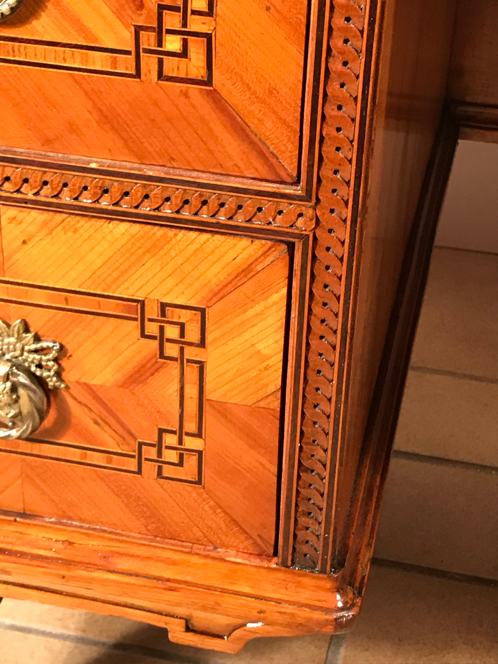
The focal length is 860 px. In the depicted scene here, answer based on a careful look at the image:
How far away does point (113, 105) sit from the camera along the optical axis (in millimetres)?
485

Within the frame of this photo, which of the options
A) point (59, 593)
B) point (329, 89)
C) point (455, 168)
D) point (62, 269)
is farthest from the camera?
point (455, 168)

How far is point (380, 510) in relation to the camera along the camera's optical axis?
0.86 metres

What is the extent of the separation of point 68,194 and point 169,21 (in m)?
0.12

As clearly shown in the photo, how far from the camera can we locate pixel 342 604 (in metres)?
0.60

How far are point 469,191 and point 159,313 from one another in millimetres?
1084

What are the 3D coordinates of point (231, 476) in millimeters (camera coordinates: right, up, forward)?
(-12, -99, 589)

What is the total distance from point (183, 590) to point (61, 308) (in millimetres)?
219

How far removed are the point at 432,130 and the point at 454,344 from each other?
292 millimetres

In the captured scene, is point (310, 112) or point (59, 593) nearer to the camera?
point (310, 112)

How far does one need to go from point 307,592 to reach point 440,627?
0.24m

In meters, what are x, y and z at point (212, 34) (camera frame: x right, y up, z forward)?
(-0.02, 0.16, 0.46)

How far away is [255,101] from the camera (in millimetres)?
470

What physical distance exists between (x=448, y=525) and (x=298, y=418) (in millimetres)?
402

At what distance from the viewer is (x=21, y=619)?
801 mm

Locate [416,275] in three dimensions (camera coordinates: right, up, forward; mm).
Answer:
(213, 72, 1087)

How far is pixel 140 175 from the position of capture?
502mm

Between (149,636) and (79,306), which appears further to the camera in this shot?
(149,636)

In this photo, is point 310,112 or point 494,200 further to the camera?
point 494,200

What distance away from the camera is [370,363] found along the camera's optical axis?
28.6 inches

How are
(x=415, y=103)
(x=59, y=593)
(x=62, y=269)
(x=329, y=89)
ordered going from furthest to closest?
(x=415, y=103) → (x=59, y=593) → (x=62, y=269) → (x=329, y=89)

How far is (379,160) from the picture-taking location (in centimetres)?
53

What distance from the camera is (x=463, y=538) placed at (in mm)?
875
